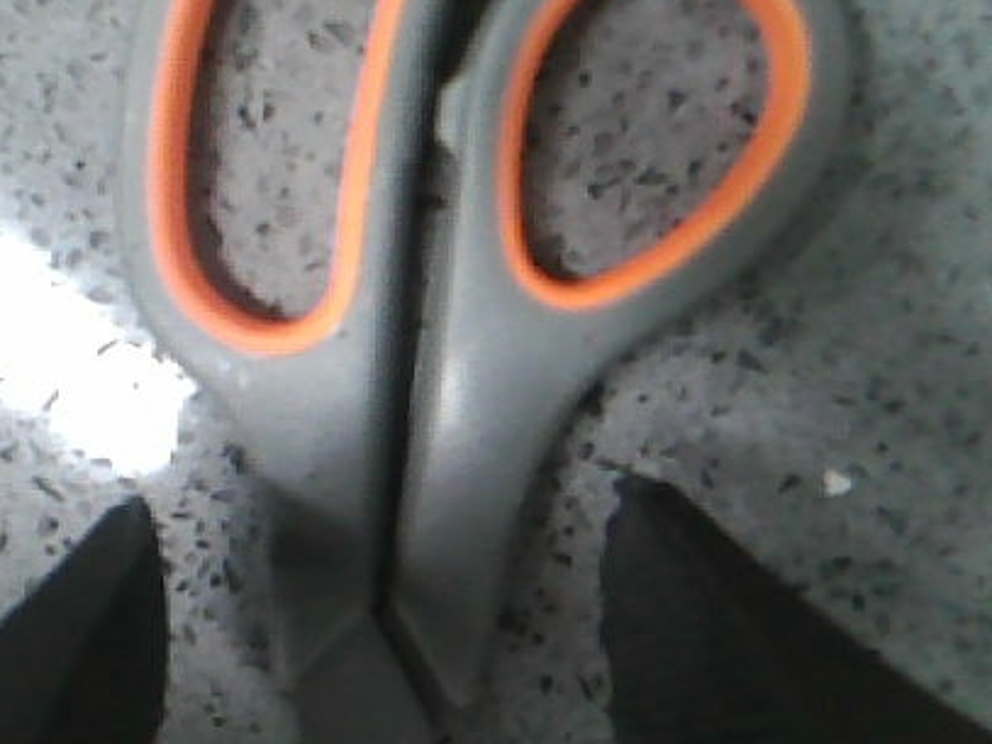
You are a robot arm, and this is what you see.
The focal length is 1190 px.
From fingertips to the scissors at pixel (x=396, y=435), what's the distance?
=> About 2.0 cm
